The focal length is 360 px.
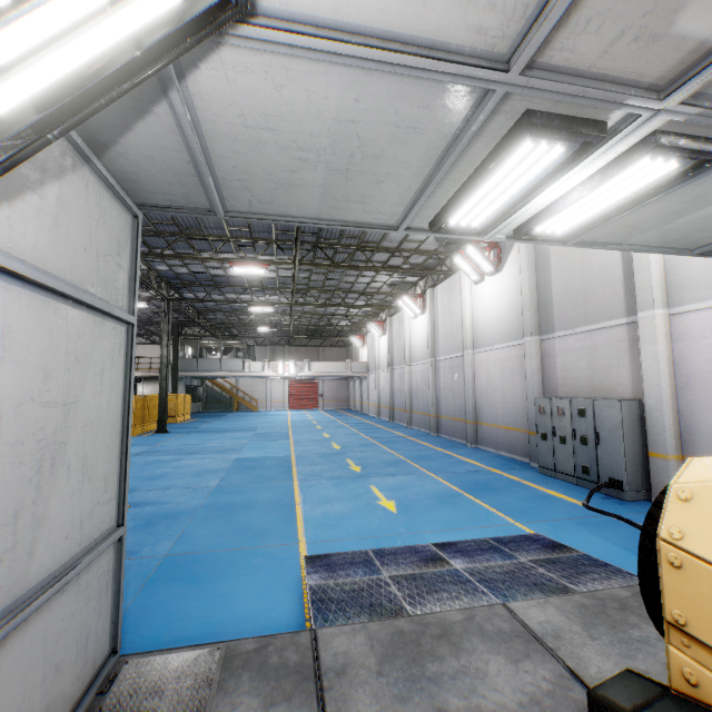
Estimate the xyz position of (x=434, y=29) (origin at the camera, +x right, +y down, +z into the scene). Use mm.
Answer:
(390, -1622, 1769)

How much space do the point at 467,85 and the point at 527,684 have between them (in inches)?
166

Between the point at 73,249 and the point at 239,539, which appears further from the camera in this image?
the point at 239,539

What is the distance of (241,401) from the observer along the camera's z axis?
41.6 meters

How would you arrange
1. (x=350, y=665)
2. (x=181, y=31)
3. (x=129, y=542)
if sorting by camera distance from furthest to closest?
1. (x=129, y=542)
2. (x=350, y=665)
3. (x=181, y=31)

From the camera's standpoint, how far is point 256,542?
5836mm

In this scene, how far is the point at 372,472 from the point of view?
10.7 meters

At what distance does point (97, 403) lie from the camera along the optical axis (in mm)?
2773

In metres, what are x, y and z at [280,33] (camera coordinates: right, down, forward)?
(-0.36, -1.56, 1.73)

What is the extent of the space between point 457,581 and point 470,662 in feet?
4.65

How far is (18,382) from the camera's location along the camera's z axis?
1951 mm

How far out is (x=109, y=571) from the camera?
2.99 m

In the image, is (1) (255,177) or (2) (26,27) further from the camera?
(1) (255,177)

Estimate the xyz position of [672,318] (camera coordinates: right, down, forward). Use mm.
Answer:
(6640, -782, 7469)

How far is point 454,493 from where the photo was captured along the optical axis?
27.8 ft

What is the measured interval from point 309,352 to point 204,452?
105 feet

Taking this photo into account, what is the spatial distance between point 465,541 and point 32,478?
5685 mm

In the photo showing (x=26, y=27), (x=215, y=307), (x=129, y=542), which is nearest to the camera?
(x=26, y=27)

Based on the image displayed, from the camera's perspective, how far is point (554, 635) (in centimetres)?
328

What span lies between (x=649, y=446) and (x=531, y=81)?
8552mm

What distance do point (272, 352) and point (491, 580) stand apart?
140 ft

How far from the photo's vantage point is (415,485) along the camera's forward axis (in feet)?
30.1

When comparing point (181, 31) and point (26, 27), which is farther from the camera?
point (181, 31)
